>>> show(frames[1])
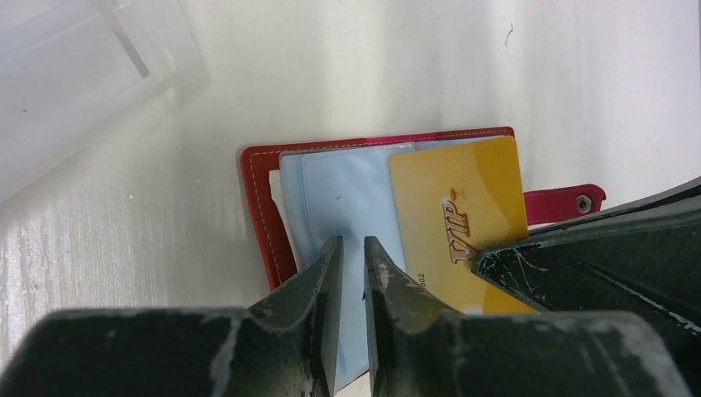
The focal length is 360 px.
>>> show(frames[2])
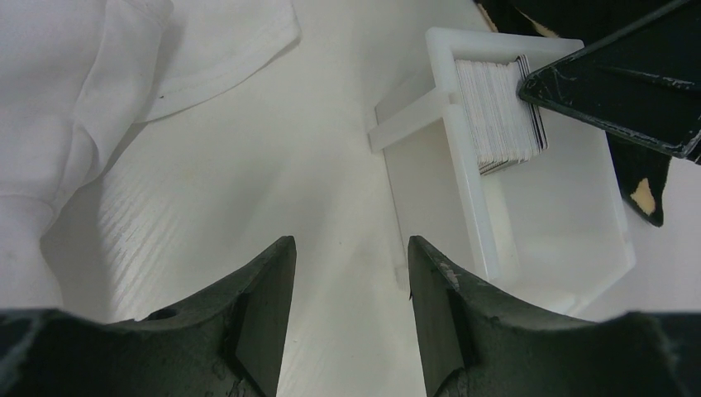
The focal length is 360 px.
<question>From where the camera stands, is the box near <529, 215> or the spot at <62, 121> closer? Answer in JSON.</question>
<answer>{"result": "spot at <62, 121>"}</answer>
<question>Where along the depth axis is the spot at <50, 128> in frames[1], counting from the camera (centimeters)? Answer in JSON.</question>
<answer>{"result_cm": 10.6}</answer>
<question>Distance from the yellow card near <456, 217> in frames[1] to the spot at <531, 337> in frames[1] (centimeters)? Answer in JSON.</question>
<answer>{"result_cm": 12.3}</answer>
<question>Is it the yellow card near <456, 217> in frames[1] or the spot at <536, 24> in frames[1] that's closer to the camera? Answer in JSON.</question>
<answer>{"result": "yellow card near <456, 217> in frames[1]"}</answer>
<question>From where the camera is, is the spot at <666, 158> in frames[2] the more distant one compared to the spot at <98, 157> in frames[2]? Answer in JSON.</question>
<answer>{"result": true}</answer>
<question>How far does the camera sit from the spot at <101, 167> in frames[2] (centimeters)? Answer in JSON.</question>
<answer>{"result_cm": 16.2}</answer>
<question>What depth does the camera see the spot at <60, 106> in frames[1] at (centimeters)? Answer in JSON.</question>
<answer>{"result_cm": 10.7}</answer>
